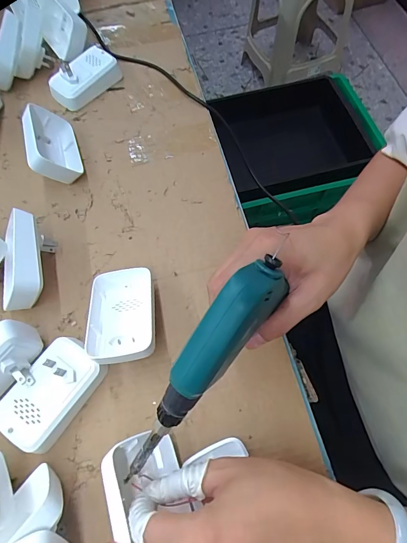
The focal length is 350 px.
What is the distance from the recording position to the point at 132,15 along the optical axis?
0.533 meters

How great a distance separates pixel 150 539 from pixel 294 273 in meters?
0.197

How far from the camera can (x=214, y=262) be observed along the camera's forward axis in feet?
1.216

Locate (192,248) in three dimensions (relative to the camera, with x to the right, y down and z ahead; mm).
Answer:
(-12, -25, 376)

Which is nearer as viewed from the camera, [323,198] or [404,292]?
[404,292]

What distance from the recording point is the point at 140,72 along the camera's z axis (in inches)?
19.38

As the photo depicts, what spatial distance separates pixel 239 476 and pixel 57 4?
61.0cm

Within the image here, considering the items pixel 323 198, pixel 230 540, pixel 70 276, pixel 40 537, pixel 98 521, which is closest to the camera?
pixel 230 540

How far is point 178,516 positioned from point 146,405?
113 mm

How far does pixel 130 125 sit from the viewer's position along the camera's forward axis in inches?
17.67

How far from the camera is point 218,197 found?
0.402 meters

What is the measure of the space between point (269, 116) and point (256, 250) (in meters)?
0.946

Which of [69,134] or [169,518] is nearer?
[169,518]

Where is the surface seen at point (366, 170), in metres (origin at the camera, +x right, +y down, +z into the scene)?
(0.177, -0.109, 0.378)

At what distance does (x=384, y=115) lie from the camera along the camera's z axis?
1448 mm

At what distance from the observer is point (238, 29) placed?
5.464 feet

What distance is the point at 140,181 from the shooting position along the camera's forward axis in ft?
1.361

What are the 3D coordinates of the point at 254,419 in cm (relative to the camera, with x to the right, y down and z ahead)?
(4.5, 13.0, 30.7)

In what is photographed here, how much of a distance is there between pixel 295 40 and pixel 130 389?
1591 millimetres

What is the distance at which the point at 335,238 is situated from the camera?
0.887ft

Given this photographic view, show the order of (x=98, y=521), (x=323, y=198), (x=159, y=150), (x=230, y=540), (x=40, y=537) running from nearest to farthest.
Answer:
(x=230, y=540) < (x=40, y=537) < (x=98, y=521) < (x=159, y=150) < (x=323, y=198)

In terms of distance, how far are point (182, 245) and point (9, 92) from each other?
350mm
